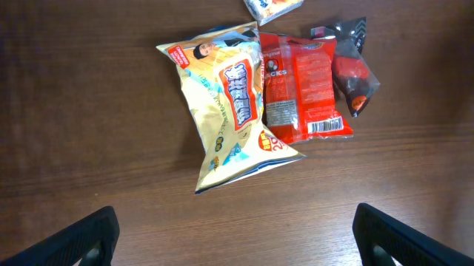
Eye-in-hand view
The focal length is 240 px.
If horizontal pixel positions are counted from the image's right edge, is the packet at pixel (356, 81)'s value larger or smaller than the gripper's? -> smaller
To approach the packet at pixel (356, 81), should a gripper at the image's centre head right or left in the picture? -> right
